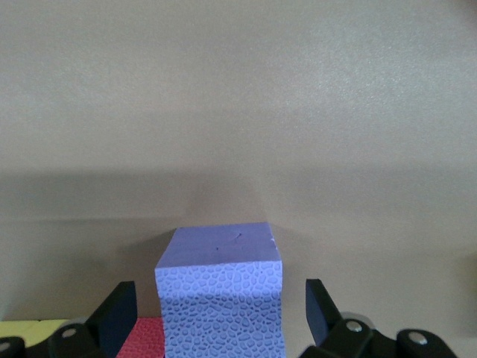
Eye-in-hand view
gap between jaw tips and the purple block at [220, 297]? 3.4 centimeters.
